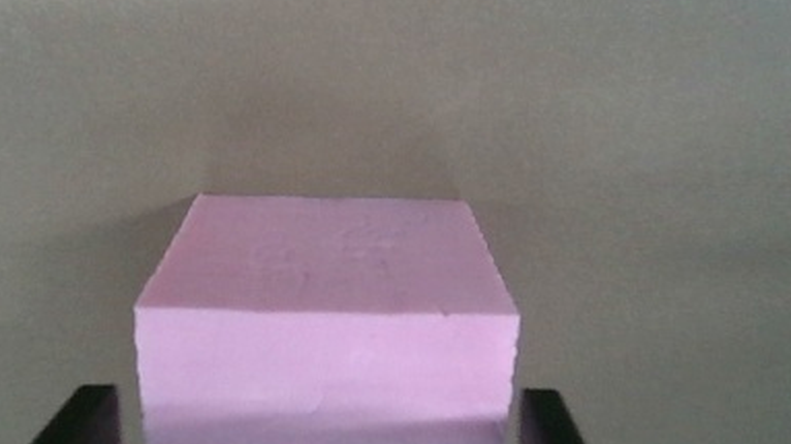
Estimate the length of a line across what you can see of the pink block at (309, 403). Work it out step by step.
Real span: about 6.0 cm
Opposite edges: (142, 402), (508, 406)
Apparent span = sqrt((508 - 142)^2 + (406 - 402)^2) = 366 px
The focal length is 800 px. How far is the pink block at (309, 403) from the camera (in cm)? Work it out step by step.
Depth = focal length * real span / apparent span = 800 * 6.0 / 366 = 13.1 cm
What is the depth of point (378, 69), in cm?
17.9
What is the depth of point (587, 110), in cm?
18.3
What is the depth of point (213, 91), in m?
0.179
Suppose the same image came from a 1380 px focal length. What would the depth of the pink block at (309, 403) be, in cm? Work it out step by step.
Depth = focal length * real span / apparent span = 1380 * 6.0 / 366 = 22.6 cm
